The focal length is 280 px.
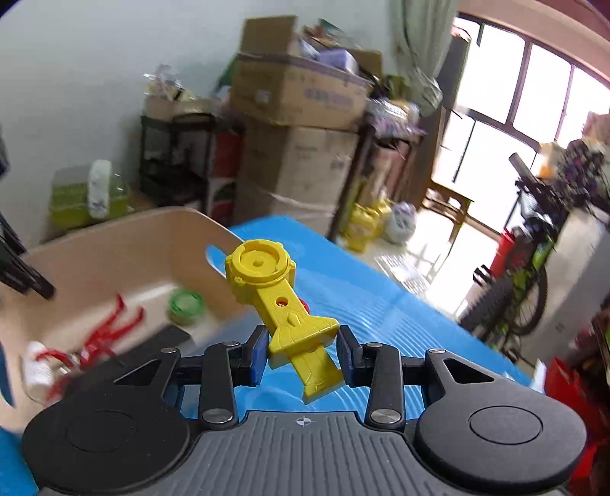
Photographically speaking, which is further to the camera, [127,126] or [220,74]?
[220,74]

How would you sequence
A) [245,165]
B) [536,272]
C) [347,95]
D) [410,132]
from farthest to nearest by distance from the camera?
[410,132], [245,165], [347,95], [536,272]

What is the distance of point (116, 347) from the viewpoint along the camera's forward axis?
0.278 meters

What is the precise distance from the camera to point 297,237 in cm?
59.0

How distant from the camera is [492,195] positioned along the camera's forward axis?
7.968 feet

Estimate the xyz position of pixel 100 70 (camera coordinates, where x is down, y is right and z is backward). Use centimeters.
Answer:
(-79.9, -82.3, -71.1)

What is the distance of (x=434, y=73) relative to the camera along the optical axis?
4.428 ft

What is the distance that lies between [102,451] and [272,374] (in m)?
0.295

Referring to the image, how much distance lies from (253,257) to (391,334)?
1.046 ft

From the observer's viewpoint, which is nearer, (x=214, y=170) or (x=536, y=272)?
(x=536, y=272)

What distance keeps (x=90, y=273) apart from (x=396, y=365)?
0.347 meters

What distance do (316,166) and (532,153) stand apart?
2.517 metres

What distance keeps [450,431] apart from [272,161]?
0.993 metres

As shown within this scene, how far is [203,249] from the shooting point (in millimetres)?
351

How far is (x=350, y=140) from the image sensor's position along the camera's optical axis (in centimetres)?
108.7

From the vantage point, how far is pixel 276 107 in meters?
0.758

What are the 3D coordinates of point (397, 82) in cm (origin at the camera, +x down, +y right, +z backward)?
(-117.3, 59.1, -145.6)

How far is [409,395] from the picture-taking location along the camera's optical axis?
32.9cm

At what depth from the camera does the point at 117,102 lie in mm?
860

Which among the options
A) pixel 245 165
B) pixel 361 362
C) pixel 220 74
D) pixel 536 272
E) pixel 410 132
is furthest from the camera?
pixel 410 132

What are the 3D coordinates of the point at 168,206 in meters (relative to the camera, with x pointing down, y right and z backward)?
(-0.250, -0.540, -1.032)

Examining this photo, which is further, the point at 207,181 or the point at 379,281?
the point at 207,181

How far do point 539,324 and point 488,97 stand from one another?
7.640 ft
